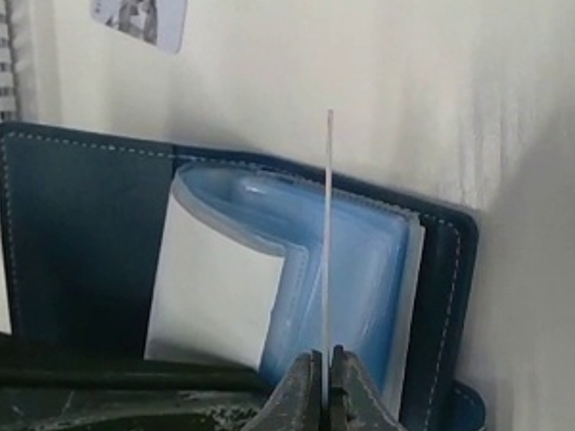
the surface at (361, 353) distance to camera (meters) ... 0.185
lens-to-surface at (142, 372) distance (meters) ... 0.208
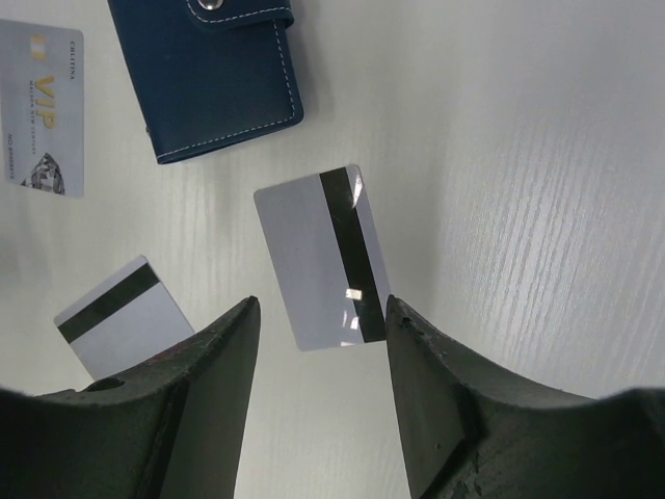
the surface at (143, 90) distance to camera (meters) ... 0.181
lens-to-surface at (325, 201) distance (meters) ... 0.190
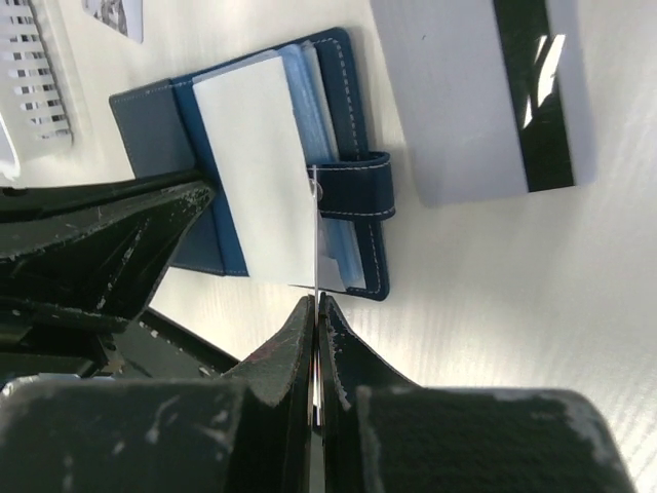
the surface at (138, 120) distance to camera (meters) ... 0.209
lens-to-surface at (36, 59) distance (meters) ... 0.255
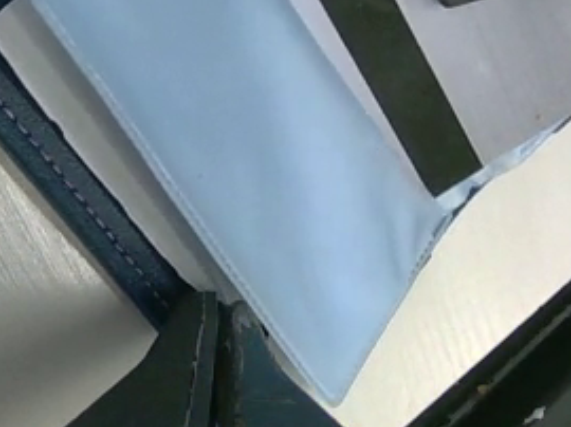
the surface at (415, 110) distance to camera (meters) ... 0.170
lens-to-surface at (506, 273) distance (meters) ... 0.209
